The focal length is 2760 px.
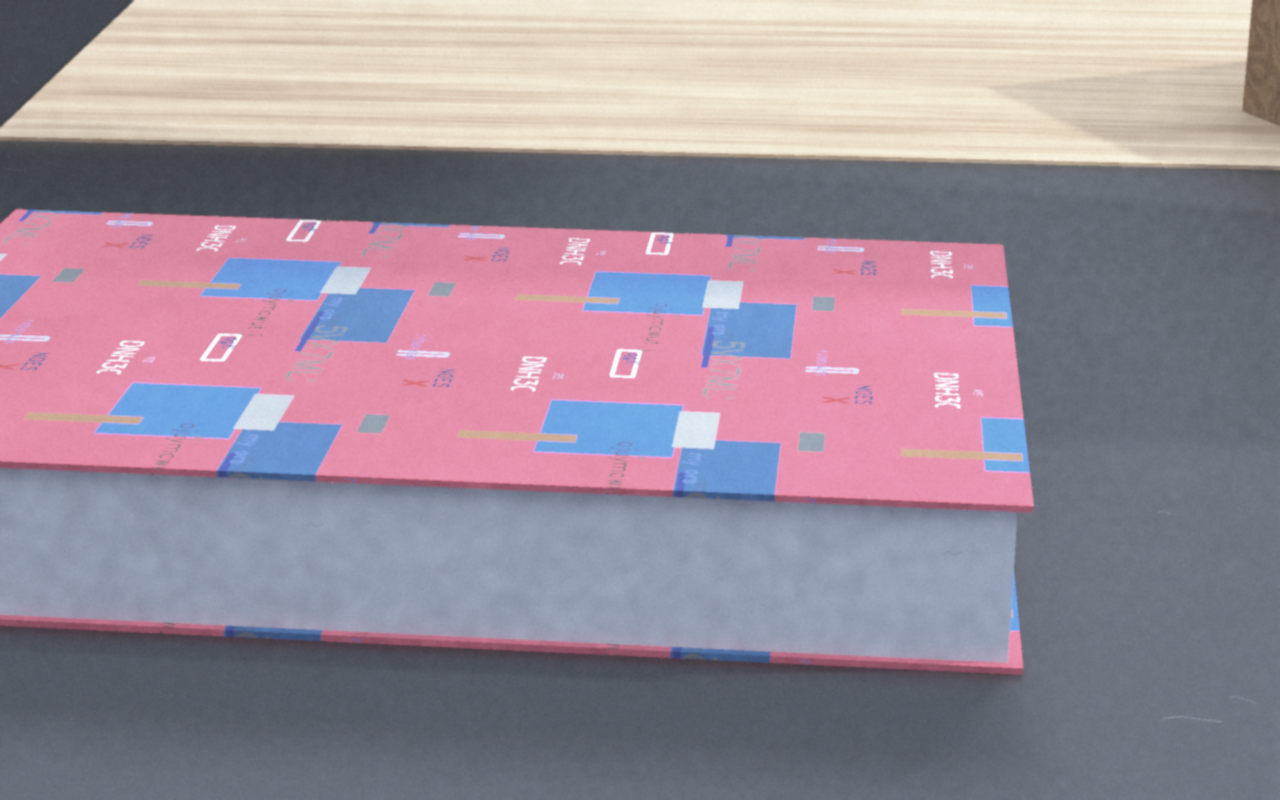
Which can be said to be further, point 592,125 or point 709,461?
point 592,125

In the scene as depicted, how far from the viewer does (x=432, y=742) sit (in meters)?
0.36

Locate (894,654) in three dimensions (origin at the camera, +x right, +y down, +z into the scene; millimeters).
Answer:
(35, 35, 384)

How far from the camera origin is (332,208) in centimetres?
59.3

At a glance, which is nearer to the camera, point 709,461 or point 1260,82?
point 709,461

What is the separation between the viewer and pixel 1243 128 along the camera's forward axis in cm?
66.1

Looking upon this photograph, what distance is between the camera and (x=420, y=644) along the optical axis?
38.8cm

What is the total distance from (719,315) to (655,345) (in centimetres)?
1.8

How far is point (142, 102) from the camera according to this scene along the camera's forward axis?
2.209 feet

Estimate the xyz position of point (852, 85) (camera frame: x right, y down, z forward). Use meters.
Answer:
(0.054, -0.080, 0.697)

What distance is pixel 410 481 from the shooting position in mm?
380

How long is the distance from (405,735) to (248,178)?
0.27 meters

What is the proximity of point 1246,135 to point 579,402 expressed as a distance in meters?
0.30

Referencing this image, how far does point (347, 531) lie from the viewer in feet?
1.26

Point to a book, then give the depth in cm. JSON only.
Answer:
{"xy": [511, 439], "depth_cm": 39.4}

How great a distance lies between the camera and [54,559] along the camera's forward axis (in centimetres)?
39.0

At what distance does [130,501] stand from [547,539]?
59 millimetres
